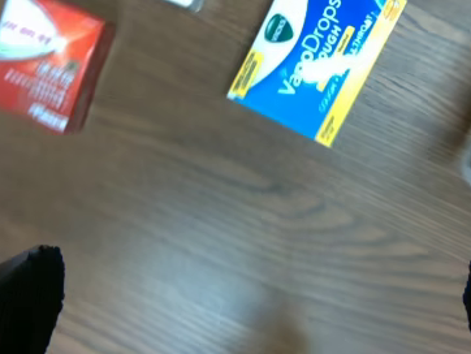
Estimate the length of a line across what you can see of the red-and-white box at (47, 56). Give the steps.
True size ≈ 8.4 cm
Endpoints: (27, 116), (65, 3)
Apparent size = √((65 - 27)² + (116 - 3)²) = 119 px
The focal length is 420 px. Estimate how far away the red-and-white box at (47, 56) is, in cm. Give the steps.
Distance = focal length · true size / apparent size = 420 · 8.4 / 119 = 29.6 cm
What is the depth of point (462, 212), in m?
0.321
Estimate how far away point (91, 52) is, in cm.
29.7
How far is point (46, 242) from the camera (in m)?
0.346
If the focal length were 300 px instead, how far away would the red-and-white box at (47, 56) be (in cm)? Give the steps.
Distance = focal length · true size / apparent size = 300 · 8.4 / 119 = 21.2 cm
